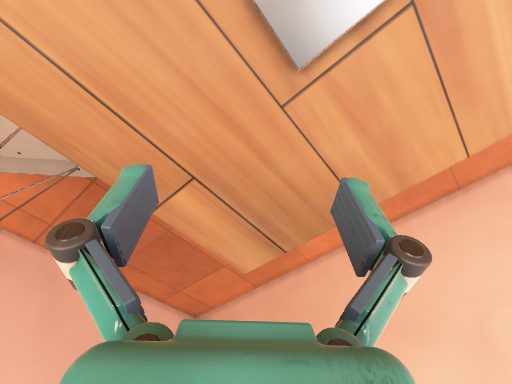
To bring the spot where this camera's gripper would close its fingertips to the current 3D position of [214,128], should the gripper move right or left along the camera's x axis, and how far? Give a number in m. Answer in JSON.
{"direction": "left", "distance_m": 0.025}

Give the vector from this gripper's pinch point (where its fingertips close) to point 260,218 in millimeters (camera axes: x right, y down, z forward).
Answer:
(9, 27, 103)

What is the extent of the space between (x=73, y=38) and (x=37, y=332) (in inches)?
59.81

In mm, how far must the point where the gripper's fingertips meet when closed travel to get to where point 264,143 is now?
65

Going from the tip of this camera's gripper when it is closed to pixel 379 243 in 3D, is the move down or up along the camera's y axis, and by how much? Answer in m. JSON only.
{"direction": "down", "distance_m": 0.022}

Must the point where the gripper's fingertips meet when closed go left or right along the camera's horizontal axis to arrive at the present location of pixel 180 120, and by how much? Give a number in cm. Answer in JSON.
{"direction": "left", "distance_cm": 4.9}

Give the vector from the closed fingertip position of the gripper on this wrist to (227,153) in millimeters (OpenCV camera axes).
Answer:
(-17, -28, 59)

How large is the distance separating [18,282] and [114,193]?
5.146 feet

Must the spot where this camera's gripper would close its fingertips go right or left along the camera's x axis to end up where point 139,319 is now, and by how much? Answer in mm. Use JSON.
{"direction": "left", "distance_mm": 29}

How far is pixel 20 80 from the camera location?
160 millimetres

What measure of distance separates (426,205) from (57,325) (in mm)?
1860

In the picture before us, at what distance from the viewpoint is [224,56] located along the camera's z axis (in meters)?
0.154

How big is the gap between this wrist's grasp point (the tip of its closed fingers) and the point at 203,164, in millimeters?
77

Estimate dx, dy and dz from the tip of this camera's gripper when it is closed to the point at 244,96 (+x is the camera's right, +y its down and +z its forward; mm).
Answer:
(-3, -62, 33)

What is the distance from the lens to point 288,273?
1.514 m

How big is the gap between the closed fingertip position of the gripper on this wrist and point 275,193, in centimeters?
8.7

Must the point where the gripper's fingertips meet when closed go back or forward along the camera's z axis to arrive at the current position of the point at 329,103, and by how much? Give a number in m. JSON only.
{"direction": "forward", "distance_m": 0.037}

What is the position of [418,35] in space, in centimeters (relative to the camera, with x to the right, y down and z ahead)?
(9.6, -9.2, 14.9)

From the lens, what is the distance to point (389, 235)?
10.1cm

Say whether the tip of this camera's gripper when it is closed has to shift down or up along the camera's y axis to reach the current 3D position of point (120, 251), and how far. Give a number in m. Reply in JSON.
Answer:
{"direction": "down", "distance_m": 0.025}
